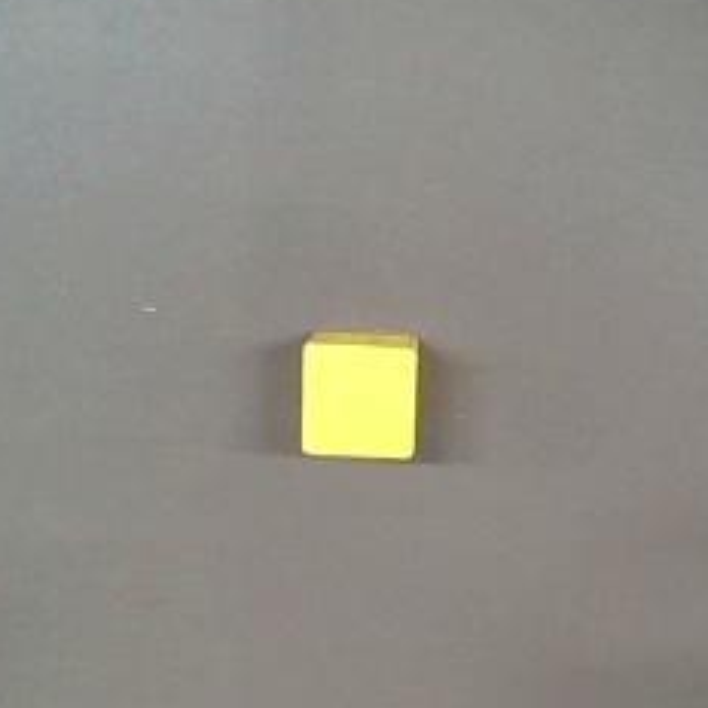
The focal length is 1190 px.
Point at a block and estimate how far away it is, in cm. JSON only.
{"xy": [361, 398], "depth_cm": 51.5}
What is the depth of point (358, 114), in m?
0.535
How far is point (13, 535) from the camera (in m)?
0.580
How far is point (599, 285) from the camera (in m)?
0.555
